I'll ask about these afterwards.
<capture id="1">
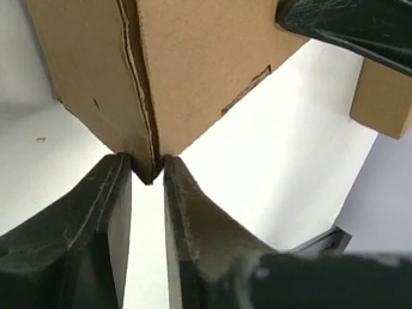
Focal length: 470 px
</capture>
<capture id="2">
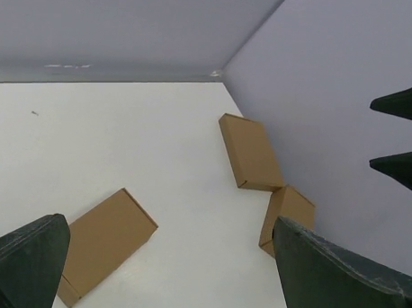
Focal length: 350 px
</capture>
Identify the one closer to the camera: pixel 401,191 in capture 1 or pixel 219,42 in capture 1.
Pixel 219,42 in capture 1
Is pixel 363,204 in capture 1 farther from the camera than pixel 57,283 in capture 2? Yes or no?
Yes
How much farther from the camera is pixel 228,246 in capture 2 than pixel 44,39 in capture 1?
22.8in
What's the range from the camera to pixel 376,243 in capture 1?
About 26.1in
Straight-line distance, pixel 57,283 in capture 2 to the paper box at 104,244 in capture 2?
About 15.7in
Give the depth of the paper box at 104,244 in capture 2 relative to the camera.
About 20.1in
